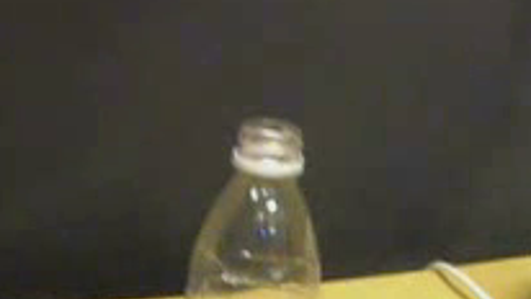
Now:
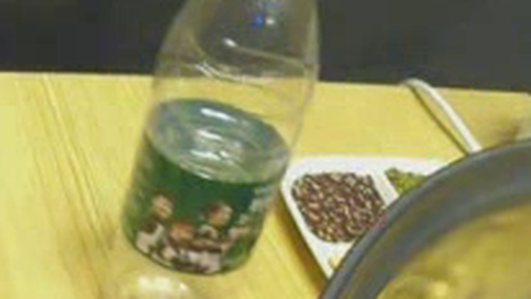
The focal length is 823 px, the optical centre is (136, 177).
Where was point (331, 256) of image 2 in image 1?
out of view
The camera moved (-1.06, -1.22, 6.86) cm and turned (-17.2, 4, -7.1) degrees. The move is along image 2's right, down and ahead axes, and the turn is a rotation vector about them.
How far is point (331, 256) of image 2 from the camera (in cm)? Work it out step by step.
Same point in image 1: out of view, so can't triangulate
Depth by eye ≈ 42.0 cm
